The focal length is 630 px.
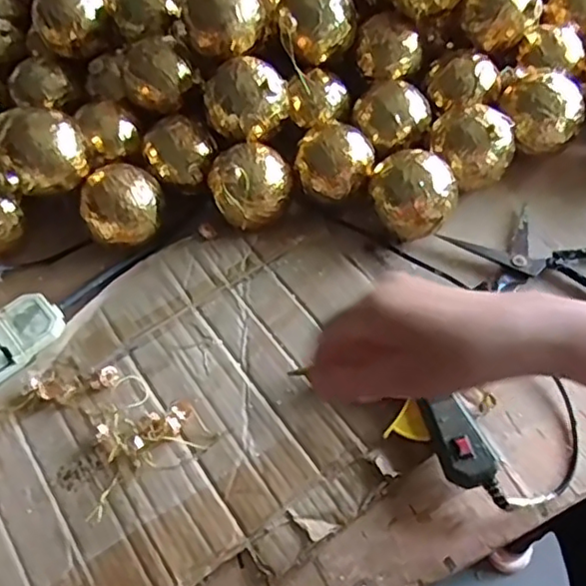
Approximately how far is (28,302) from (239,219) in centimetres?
19.0

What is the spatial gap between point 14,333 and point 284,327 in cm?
21.9

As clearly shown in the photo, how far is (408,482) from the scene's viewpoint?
1.447 ft

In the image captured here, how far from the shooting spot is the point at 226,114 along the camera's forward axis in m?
0.552

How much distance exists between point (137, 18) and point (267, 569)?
0.507 metres

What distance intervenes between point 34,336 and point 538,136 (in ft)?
1.540

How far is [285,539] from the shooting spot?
0.423 metres

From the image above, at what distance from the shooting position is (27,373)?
0.509m

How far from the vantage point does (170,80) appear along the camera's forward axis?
0.586 m

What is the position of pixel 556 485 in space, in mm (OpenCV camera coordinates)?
(184, 135, 433)

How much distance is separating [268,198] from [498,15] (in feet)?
0.914

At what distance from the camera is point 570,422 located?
45.5 cm

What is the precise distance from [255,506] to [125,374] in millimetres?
152

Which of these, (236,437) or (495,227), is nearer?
(236,437)

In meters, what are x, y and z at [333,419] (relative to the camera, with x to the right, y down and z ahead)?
(0.031, 0.095, 0.467)

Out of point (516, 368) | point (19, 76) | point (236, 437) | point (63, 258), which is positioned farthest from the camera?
point (19, 76)

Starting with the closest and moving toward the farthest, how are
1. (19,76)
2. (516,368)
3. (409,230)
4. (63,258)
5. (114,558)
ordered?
1. (516,368)
2. (114,558)
3. (409,230)
4. (63,258)
5. (19,76)

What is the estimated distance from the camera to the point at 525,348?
1.048 feet

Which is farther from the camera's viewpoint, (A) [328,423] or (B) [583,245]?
(B) [583,245]

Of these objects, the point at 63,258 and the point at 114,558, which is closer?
the point at 114,558

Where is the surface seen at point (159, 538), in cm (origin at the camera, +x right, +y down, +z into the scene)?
(-9.1, 16.8, 42.9)

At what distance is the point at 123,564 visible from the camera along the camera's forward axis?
0.422 metres

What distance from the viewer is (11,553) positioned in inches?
17.18
